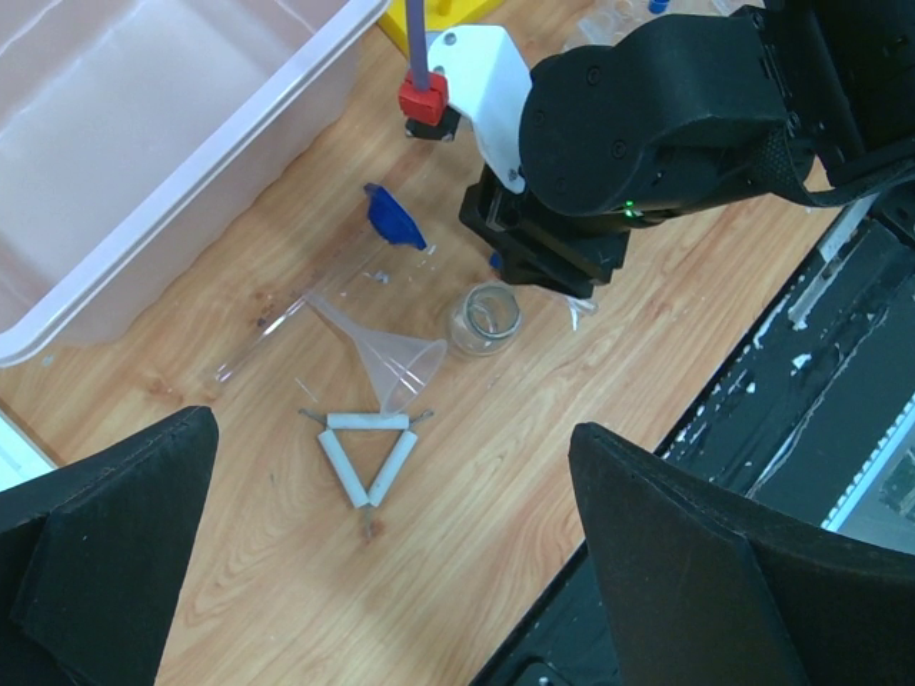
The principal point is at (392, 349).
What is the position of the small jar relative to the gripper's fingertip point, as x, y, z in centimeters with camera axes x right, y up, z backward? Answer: (5.6, 3.9, -21.9)
